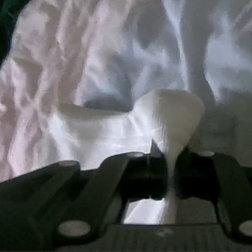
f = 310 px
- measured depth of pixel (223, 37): 18.4 cm
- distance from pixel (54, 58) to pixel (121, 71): 15.7 cm
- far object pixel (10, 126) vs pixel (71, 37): pixel (10, 126)
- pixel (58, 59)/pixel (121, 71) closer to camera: pixel (121, 71)
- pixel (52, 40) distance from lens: 39.9 cm
